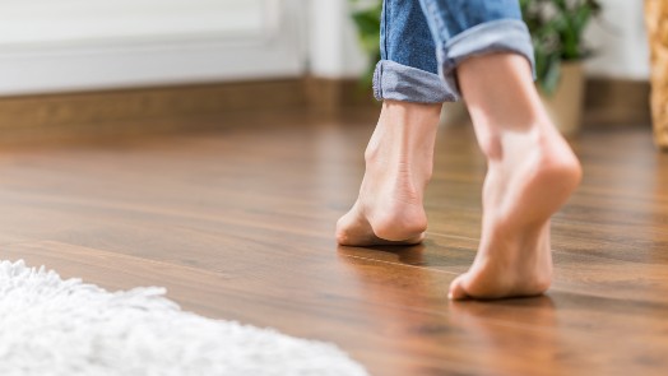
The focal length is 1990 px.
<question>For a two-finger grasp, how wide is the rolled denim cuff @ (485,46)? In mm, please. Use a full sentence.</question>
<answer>The real-world width of the rolled denim cuff @ (485,46) is close to 117 mm.</answer>
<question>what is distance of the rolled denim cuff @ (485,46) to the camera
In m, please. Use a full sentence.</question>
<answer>The rolled denim cuff @ (485,46) is at a depth of 2.400 m.</answer>
